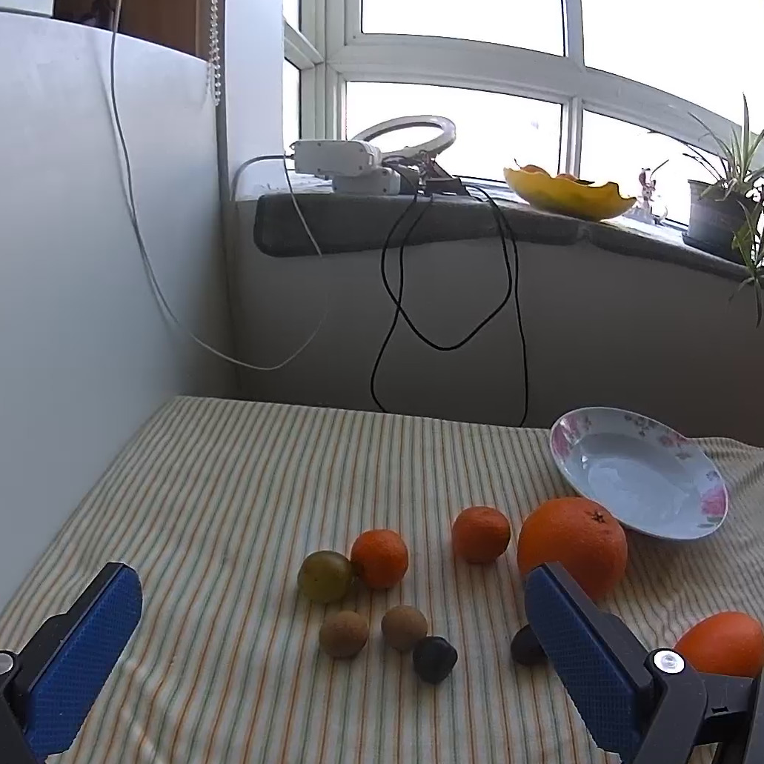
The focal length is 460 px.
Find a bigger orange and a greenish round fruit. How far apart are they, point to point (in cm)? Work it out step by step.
Bigger orange: at (571, 530), depth ~ 23.8 cm
Greenish round fruit: at (324, 577), depth ~ 26.1 cm
Offset across the image ~ 14.7 cm
Depth offset = 26.1 - 23.8 = 2.3 cm
Straight-line distance = sqrt(offset across the image**2 + depth offset**2) = sqrt(14.7**2 + 2.3**2) = 14.9 cm
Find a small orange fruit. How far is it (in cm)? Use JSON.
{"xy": [481, 534], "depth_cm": 27.7}
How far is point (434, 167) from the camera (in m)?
0.653
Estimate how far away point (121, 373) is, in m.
0.382
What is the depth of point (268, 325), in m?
0.619
